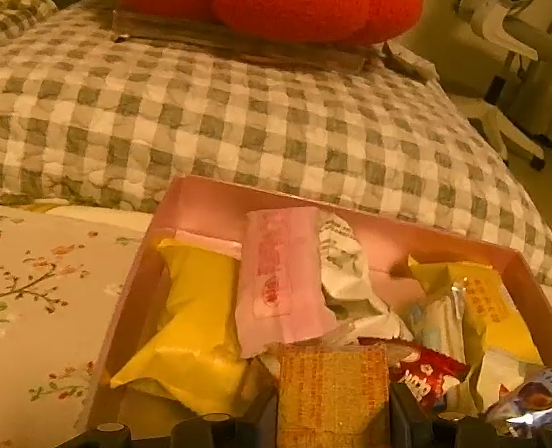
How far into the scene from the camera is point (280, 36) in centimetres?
41.0

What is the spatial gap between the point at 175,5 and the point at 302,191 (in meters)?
0.21

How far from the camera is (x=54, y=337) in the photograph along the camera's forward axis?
22.8 cm

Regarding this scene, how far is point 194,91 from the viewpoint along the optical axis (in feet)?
1.12

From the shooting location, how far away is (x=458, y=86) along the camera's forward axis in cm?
207.1

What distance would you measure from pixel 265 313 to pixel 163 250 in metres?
0.09

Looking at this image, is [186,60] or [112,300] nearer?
[112,300]

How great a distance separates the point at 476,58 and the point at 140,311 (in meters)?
2.19

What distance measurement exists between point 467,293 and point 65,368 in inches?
8.78

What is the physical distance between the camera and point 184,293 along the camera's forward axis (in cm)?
21.8

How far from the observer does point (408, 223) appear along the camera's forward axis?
320 millimetres

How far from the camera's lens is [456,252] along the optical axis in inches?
12.78

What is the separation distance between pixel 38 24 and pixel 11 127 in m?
0.22

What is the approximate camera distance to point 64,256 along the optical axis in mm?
275

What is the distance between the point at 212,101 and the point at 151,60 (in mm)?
82

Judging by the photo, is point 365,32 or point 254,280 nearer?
point 254,280

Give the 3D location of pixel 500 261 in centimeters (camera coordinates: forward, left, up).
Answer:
(32.7, -16.2, -2.5)

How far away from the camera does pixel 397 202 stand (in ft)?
1.14

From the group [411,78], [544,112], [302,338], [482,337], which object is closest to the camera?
[302,338]

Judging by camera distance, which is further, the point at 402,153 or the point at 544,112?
the point at 544,112

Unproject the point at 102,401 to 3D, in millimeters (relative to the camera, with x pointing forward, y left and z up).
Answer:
(173, 69, -67)

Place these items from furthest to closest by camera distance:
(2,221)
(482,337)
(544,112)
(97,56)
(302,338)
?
(544,112)
(97,56)
(2,221)
(482,337)
(302,338)

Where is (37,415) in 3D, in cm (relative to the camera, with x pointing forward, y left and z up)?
(19.1, 11.2, -8.3)
